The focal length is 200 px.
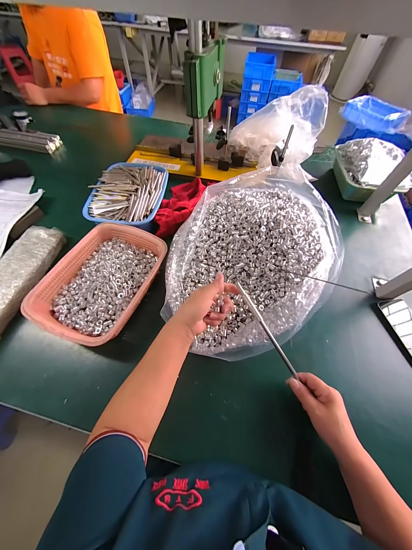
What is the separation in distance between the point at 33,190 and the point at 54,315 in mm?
506

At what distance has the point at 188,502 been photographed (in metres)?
0.214

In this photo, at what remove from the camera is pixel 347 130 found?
1638 mm

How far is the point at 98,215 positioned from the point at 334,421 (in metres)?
0.678

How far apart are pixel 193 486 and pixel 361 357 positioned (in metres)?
0.422

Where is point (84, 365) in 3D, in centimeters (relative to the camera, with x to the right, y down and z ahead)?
(-25.4, 18.9, 41.2)

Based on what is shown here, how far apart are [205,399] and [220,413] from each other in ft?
0.133

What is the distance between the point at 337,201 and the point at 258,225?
0.473m

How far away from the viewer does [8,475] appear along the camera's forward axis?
0.817 metres

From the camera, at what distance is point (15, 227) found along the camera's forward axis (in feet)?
1.876

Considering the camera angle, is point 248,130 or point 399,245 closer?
point 399,245

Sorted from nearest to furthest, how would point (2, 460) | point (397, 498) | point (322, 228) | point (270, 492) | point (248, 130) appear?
1. point (270, 492)
2. point (397, 498)
3. point (322, 228)
4. point (248, 130)
5. point (2, 460)

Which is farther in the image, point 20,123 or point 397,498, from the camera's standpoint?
point 20,123

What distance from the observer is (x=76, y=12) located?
831 mm

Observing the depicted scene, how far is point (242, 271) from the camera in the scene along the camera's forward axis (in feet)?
1.569

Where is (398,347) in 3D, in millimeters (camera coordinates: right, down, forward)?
(438, 164, 449)

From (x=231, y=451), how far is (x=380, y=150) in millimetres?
927

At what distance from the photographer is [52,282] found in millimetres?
449

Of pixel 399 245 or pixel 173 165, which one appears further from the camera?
pixel 173 165

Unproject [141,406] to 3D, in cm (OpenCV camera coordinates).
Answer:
(-10.0, 20.5, 30.9)

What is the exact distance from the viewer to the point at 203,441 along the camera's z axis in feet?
1.215

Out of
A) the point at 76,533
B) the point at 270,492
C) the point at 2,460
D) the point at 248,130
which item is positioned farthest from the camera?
the point at 2,460

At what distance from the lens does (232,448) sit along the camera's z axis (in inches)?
14.80
